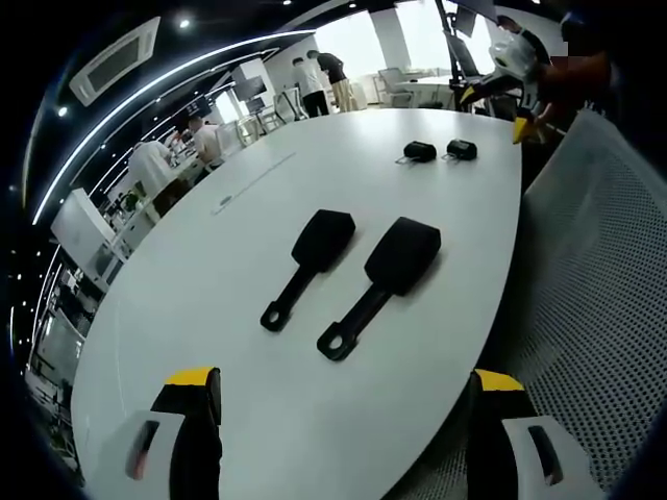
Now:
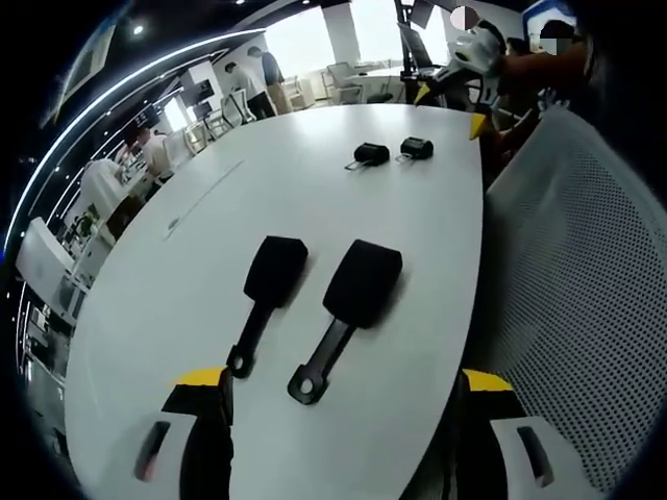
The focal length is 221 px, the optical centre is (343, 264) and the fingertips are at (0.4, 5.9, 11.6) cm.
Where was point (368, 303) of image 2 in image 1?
[406, 272]
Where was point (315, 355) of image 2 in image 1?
[349, 315]
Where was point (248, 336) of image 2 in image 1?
[288, 294]
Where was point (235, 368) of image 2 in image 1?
[269, 321]
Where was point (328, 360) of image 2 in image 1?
[361, 321]
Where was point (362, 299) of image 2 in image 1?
[401, 267]
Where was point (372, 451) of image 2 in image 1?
[390, 416]
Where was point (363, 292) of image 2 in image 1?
[402, 260]
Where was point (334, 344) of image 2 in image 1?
[369, 307]
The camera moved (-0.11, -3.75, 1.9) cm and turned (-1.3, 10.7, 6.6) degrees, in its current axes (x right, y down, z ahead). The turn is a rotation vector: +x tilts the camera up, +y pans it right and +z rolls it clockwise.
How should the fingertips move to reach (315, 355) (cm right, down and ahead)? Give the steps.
Same point in image 1: (349, 315)
Lens distortion: too large to triangulate
Estimated depth: about 18.5 cm
Right of the camera: about -2.5 cm
Down from the camera: about 8.2 cm
Offset = (right, down, depth) - fingertips = (-2.5, 8.2, 18.5) - (0.4, 5.9, 11.6) = (-2.9, 2.3, 6.9) cm
Between the fingers? no
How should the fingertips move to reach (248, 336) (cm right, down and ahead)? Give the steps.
Same point in image 1: (288, 294)
Lens distortion: too large to triangulate
Estimated depth: about 20.6 cm
Right of the camera: about -9.8 cm
Down from the camera: about 7.6 cm
Offset = (right, down, depth) - fingertips = (-9.8, 7.6, 20.6) - (0.4, 5.9, 11.6) = (-10.2, 1.7, 9.0) cm
Between the fingers? no
